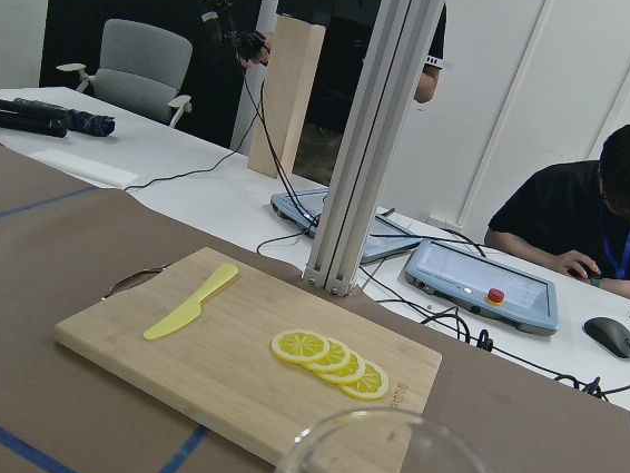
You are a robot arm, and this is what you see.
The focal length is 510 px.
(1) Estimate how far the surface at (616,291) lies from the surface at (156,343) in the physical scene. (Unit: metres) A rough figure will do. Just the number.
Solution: 1.26
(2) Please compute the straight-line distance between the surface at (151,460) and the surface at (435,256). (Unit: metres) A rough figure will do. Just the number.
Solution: 0.79
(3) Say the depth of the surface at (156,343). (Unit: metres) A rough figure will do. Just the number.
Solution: 0.49
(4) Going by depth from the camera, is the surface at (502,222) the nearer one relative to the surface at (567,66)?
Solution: Yep
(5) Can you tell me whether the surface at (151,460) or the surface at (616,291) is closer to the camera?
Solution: surface at (151,460)
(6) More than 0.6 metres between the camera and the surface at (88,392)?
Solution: Nope
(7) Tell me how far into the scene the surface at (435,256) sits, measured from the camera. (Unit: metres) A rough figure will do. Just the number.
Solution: 1.08
